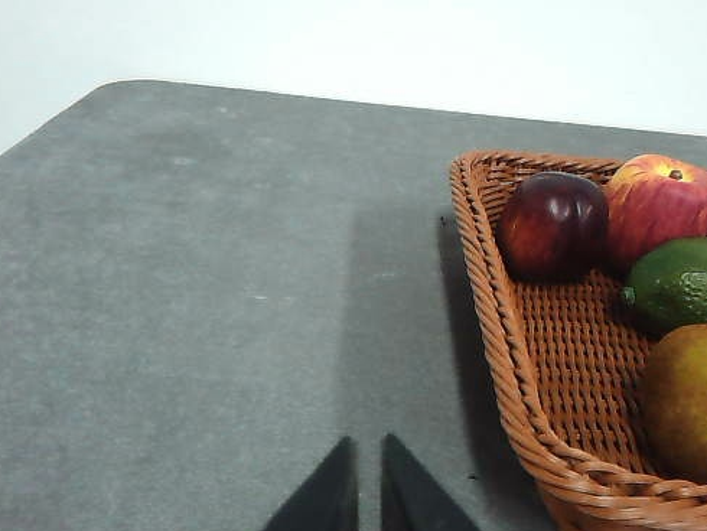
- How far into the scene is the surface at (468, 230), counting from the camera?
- approximately 0.344 m
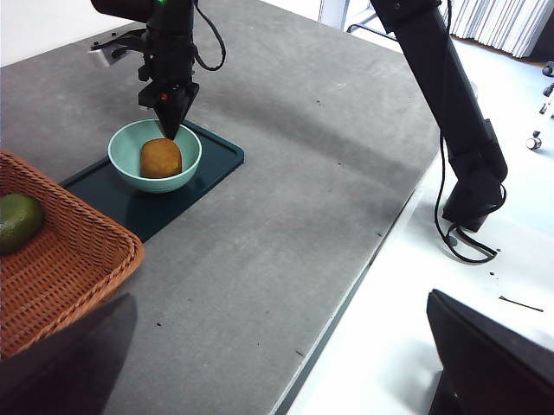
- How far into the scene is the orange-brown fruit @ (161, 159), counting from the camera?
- approximately 0.536 m
